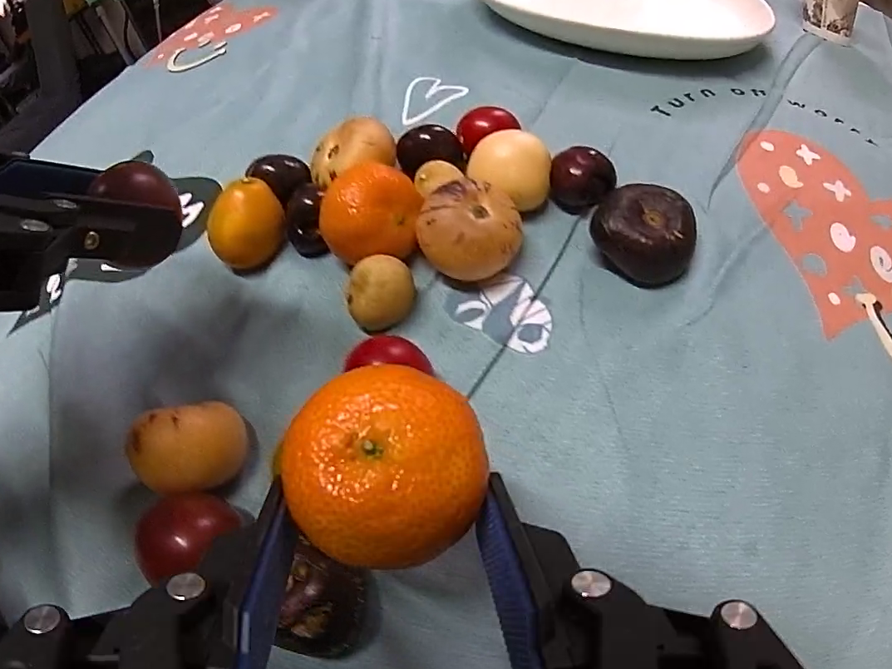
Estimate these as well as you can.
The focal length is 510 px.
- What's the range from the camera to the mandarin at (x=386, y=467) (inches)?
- 3.8 in
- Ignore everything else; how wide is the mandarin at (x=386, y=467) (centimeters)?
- 4.4 cm
